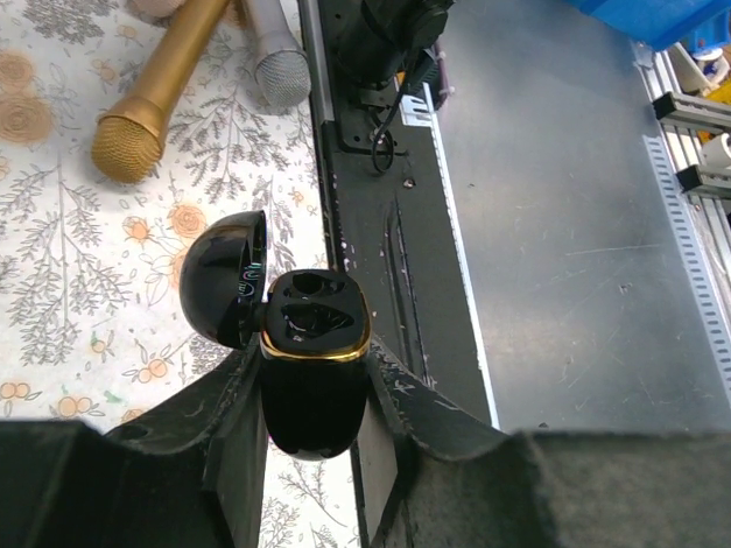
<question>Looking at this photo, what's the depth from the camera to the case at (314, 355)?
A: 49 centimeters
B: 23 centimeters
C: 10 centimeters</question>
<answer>C</answer>
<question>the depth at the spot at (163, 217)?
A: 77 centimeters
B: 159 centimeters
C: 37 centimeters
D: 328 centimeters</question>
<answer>C</answer>
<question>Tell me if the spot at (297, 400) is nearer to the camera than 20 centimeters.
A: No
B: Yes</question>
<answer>B</answer>
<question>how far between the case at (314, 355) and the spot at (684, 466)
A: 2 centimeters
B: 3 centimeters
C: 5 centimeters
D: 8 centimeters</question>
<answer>D</answer>
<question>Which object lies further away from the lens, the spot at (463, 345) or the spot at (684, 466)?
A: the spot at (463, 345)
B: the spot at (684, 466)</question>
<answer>A</answer>
